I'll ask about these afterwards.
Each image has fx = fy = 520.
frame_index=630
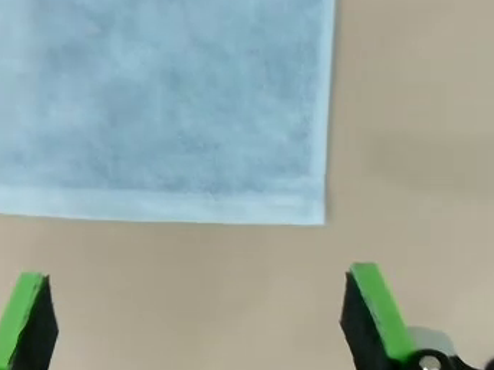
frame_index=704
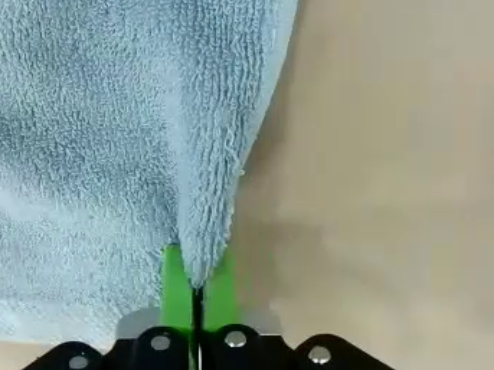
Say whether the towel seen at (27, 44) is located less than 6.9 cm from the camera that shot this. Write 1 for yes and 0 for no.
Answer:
0
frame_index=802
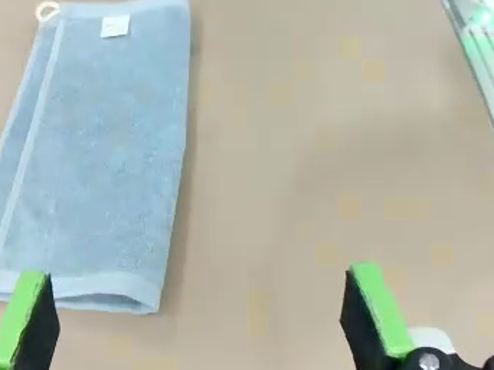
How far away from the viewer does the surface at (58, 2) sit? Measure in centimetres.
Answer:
58.7
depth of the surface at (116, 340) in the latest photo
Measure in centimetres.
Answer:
37.9
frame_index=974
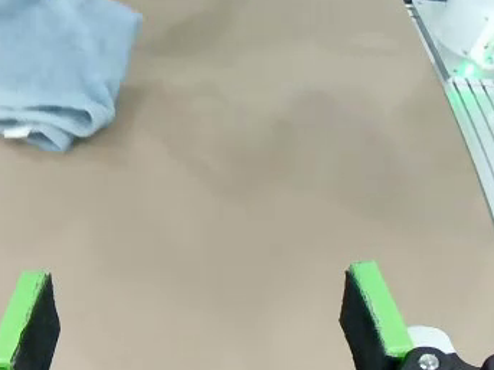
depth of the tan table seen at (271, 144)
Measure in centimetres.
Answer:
52.4
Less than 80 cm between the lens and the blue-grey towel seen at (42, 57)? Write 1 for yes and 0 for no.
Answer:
1
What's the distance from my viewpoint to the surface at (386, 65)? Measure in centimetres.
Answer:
62.2
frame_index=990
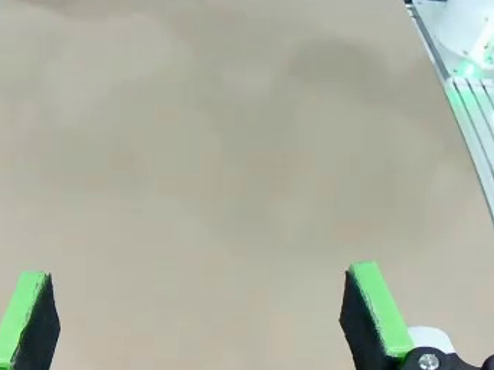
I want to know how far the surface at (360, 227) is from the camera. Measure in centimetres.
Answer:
47.3
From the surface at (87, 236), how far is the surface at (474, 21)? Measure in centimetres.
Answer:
73.2
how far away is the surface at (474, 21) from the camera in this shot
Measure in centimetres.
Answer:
82.0
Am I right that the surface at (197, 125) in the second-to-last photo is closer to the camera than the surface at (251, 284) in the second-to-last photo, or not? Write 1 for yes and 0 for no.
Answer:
0
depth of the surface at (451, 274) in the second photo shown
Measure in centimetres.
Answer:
16.2
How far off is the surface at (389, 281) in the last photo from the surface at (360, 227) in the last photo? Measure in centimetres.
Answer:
6.0
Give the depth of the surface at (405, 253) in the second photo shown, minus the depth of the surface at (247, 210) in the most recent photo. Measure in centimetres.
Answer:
-31.4
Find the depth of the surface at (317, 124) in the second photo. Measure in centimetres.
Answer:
14.1
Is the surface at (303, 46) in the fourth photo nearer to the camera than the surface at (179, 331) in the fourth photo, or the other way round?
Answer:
surface at (179, 331) in the fourth photo
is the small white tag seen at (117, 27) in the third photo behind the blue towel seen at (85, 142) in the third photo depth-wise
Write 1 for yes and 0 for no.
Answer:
1
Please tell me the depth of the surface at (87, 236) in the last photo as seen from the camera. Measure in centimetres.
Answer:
43.8
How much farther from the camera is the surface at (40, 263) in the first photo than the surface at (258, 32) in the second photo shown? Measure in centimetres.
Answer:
18.8
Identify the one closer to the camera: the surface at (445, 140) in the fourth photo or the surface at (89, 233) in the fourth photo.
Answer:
surface at (89, 233) in the fourth photo
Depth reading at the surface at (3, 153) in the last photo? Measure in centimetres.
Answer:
48.5
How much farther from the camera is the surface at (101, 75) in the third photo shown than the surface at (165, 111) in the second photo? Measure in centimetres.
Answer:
38.4
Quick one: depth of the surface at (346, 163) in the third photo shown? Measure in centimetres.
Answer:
47.5
